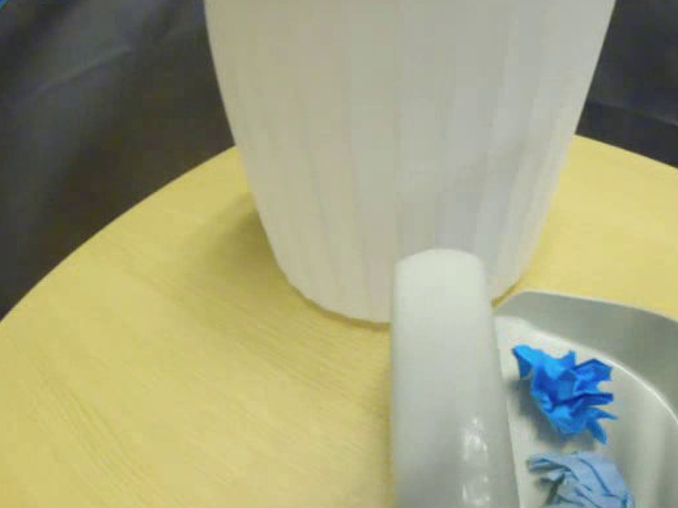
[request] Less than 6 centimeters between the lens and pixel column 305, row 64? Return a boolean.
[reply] False
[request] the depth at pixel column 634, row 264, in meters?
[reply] 0.26 meters.
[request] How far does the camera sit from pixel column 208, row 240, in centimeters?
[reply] 33 centimeters.
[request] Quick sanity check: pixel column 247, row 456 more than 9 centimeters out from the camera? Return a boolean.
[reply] True
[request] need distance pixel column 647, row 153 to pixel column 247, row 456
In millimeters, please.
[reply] 711 millimeters.
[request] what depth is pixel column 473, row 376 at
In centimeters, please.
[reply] 11 centimeters.
